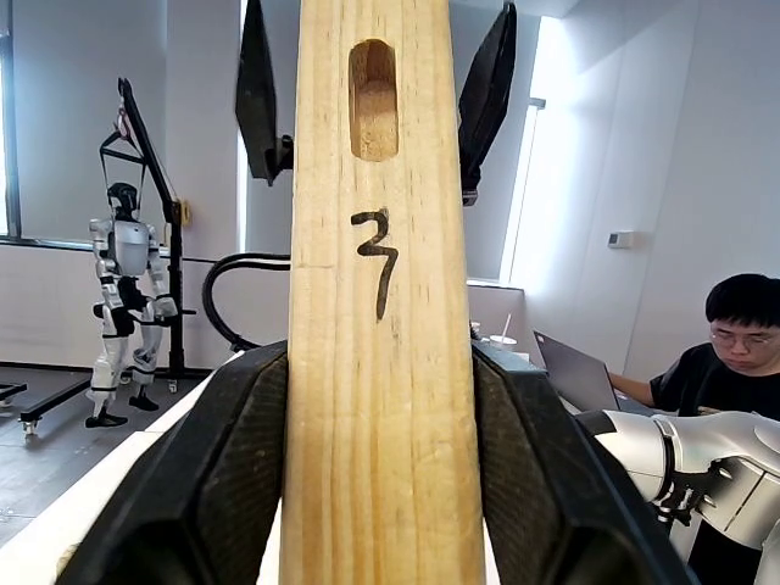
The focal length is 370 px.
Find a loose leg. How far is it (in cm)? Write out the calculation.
Position in the image: (379, 367)
Edge pixels: (290, 292), (467, 292)
Size in pixels = 467 − 290 = 177 px
True size ≈ 4.0 cm
Distance from the camera = focal length × true size / size in pixels = 370 × 4.0 / 177 = 8.4 cm
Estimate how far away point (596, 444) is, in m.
0.062
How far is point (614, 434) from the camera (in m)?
0.307
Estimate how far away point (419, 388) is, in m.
0.076
